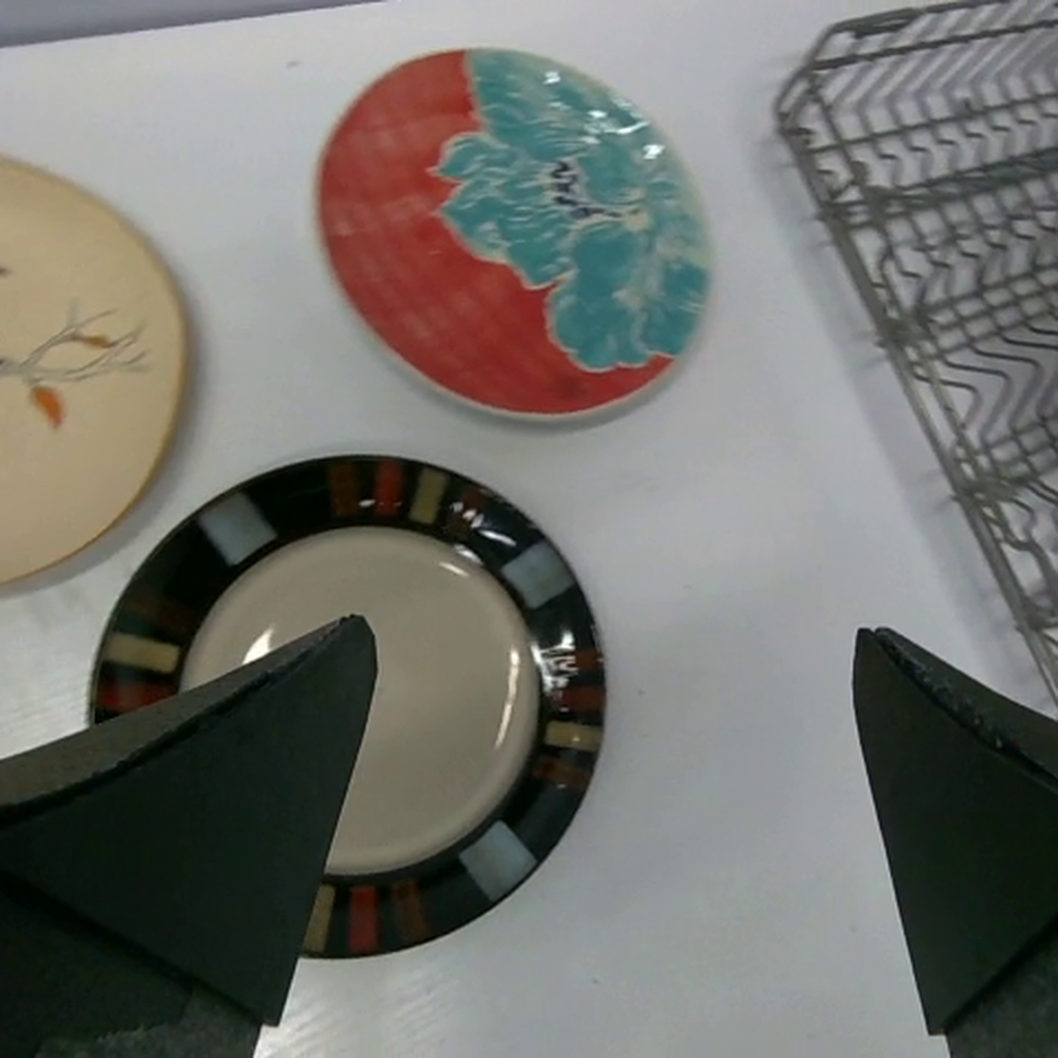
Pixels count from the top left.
Swinging the camera to the right, is the beige bird plate at (62, 309) lost from view earlier or later than the middle of the current shot?
Earlier.

Where would you grab the beige bird plate at (62, 309), its left or right side, to pull it in toward the middle of the image?
Right.

